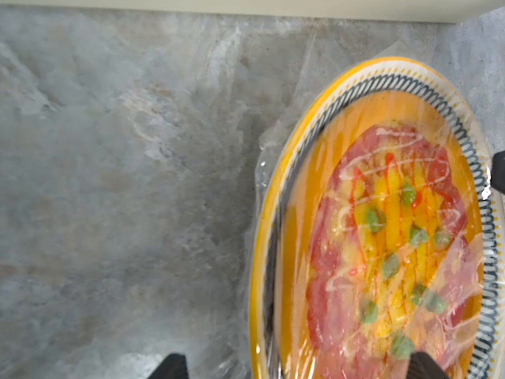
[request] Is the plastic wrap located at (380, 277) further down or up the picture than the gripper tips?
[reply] Up.
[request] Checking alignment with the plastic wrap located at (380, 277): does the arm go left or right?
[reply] Right.
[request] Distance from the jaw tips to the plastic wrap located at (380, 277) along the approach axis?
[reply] 0.063 meters.
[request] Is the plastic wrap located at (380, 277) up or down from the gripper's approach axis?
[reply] Down.
